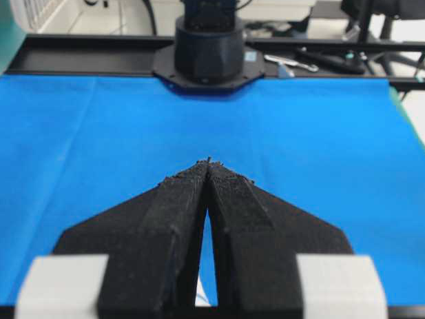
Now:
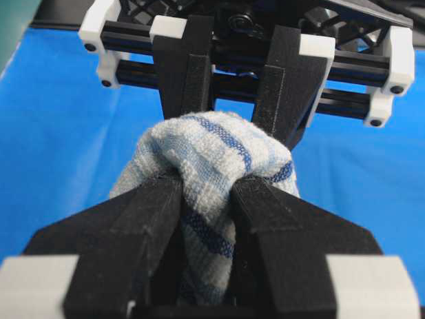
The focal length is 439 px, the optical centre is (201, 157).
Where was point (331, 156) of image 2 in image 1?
[261, 151]
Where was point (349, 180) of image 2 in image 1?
[276, 166]
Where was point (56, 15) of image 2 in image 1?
[29, 66]
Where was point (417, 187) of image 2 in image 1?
[330, 168]
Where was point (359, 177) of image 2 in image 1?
[284, 163]
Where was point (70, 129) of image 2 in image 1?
[40, 141]
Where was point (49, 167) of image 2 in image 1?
[21, 168]
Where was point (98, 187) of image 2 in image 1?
[64, 179]
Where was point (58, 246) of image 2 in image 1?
on the gripper
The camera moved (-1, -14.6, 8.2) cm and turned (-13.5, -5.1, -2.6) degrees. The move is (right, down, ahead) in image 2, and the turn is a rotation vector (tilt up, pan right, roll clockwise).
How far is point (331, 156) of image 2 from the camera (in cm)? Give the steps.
In image 1: (261, 151)
Lens distortion: small
Without the rotation = (261, 151) rotated by (13.5, 5.1, 2.6) degrees = (307, 48)
Disparity in y = 48 - 156 = -108 px
Pixels from centre = 48 - 157 = -109 px
Depth = (focal length * move down - pixels from centre * move ahead) / disparity = (439 * (-14.6) - (-109) * 8.2) / (-108) = (-6409.4 - (-893.8)) / (-108) = -5515.6 / (-108) = 51.1 cm
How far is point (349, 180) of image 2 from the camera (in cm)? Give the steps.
In image 1: (276, 166)
Lens distortion: small
Without the rotation = (276, 166) rotated by (13.5, 5.1, 2.6) degrees = (321, 65)
Disparity in y = 65 - 180 = -115 px
Pixels from centre = 65 - 157 = -92 px
Depth = (focal length * move down - pixels from centre * move ahead) / disparity = (439 * (-14.6) - (-92) * 8.2) / (-115) = (-6409.4 - (-754.4)) / (-115) = -5655 / (-115) = 49.2 cm
